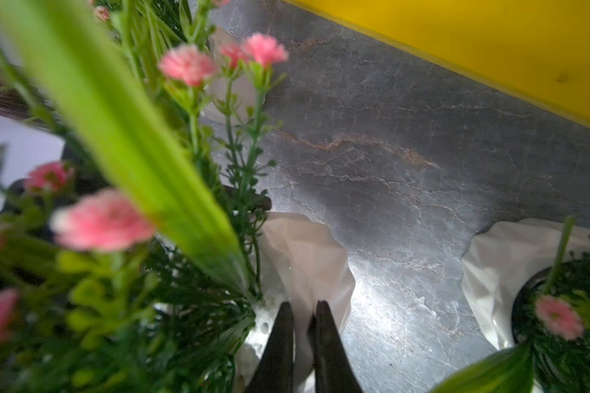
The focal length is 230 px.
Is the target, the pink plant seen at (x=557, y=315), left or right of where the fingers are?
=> right
